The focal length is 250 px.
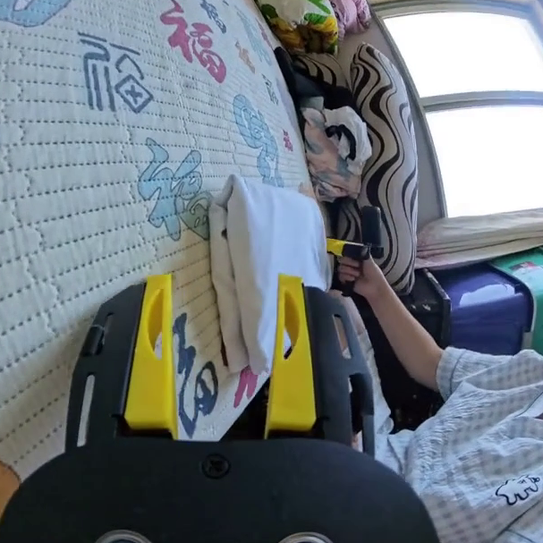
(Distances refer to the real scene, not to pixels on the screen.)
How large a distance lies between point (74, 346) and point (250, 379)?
0.166 meters

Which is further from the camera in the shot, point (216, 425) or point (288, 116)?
point (288, 116)

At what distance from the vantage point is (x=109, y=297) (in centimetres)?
9.7

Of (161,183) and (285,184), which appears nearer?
(161,183)

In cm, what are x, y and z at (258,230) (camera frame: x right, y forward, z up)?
(-0.9, 17.3, 2.9)

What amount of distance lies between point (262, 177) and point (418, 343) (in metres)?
0.441

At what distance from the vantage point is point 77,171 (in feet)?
0.271

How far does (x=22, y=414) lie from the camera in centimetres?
5.1

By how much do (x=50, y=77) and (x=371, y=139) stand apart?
708 millimetres

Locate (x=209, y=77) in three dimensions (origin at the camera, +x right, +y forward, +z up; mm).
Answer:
(-49, 188, 182)

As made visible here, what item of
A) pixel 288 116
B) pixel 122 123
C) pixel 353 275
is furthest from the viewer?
pixel 353 275

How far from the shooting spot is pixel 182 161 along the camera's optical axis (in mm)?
150

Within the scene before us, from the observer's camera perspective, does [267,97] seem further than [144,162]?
Yes

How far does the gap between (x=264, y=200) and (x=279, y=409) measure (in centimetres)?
15.2

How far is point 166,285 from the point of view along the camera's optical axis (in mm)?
104

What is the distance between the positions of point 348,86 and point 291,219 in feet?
2.645

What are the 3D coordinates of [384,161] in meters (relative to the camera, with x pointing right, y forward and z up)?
(0.299, 0.587, 0.276)

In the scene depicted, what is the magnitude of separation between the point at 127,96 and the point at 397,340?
0.564 meters

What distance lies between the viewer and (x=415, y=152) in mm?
683

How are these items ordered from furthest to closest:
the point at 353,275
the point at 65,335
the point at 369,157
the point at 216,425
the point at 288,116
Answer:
the point at 369,157 > the point at 353,275 > the point at 288,116 > the point at 216,425 > the point at 65,335

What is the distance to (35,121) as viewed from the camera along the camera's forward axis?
0.061 meters

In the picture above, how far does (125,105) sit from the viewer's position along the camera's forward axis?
0.350 feet

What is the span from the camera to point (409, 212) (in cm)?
62.3
